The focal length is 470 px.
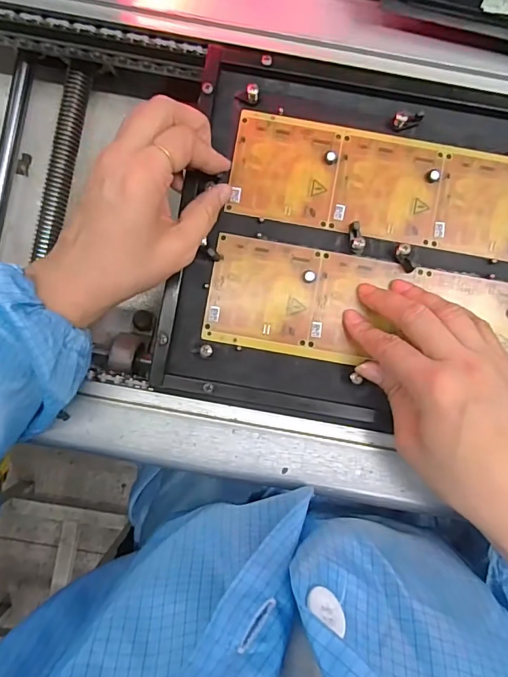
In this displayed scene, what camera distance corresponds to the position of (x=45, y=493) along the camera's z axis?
1.03 metres

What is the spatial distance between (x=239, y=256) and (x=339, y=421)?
0.430ft

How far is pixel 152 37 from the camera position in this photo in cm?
32.5

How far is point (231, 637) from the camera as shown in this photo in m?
0.19

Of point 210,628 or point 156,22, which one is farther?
point 156,22

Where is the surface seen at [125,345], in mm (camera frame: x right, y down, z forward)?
(-103, 5, 386)

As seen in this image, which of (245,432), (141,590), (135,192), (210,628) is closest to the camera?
(210,628)

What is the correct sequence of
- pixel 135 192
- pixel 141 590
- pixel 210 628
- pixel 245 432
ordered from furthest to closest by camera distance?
pixel 245 432 → pixel 135 192 → pixel 141 590 → pixel 210 628

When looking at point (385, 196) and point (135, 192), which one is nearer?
point (135, 192)

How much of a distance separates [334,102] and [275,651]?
0.32 meters

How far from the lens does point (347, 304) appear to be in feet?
1.05

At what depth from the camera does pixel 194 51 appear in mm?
326

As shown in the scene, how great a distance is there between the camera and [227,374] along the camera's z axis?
0.32 meters

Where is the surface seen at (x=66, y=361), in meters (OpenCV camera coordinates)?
(-0.106, 0.012, 0.274)

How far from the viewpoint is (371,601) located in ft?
0.71

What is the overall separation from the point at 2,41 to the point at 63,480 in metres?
0.87

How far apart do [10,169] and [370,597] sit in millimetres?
409

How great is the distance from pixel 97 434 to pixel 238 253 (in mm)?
152

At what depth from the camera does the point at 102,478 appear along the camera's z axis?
1.03m

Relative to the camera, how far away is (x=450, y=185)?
31.5 cm

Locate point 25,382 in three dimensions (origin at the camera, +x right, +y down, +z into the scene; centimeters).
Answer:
(-13.0, 2.5, 27.6)

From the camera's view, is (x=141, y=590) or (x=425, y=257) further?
(x=425, y=257)
